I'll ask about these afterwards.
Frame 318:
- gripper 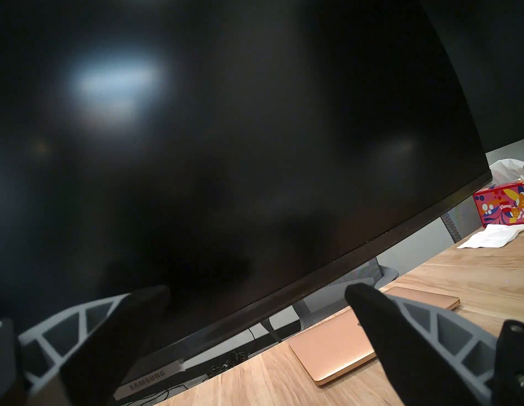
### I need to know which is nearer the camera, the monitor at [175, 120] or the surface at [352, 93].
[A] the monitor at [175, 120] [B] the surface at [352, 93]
[A] the monitor at [175, 120]

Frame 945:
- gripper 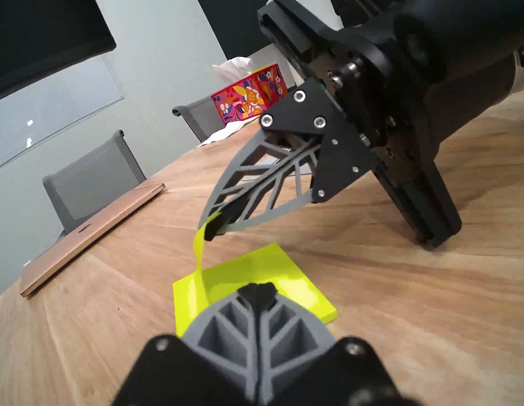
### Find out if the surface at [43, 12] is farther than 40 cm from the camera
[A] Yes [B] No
[B] No

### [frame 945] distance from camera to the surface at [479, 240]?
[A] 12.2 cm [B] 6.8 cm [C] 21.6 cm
[A] 12.2 cm

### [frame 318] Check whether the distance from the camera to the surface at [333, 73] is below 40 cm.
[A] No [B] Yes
[B] Yes

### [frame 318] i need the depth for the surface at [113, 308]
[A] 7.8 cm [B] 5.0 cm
[A] 7.8 cm

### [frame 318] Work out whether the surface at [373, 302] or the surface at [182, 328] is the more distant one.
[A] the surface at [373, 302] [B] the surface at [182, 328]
[B] the surface at [182, 328]

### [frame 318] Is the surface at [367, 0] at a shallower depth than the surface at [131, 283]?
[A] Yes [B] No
[B] No

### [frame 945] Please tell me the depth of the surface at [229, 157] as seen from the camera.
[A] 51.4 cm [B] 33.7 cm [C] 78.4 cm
[A] 51.4 cm

